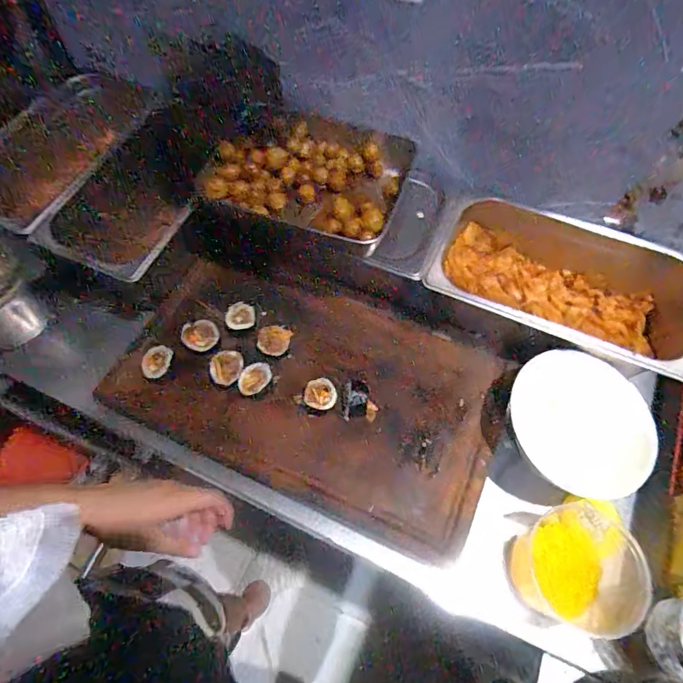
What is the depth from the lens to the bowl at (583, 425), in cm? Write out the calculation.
Opposite edges: (581, 351), (581, 497)
Actual span across the line of sight ≈ 17.5 cm
Apparent span = 497 − 351 = 146 px
Focal length ≈ 440 px
Depth = focal length × actual span / apparent span = 440 × 17.5 / 146 = 52.7 cm
